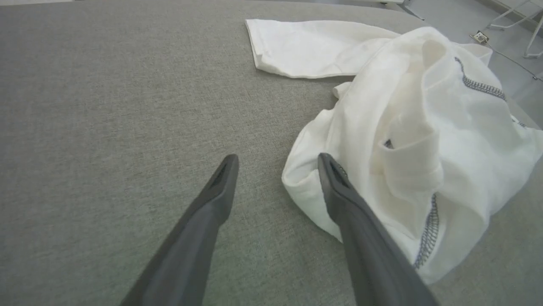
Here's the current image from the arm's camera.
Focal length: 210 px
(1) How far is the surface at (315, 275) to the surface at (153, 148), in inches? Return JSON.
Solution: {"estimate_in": 5.1}
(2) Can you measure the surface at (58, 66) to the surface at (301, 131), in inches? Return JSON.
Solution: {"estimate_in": 7.6}
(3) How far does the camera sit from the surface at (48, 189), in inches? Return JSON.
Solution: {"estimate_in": 4.2}
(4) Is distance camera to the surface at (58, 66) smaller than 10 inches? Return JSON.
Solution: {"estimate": true}
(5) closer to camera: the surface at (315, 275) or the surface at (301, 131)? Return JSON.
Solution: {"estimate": "surface at (315, 275)"}
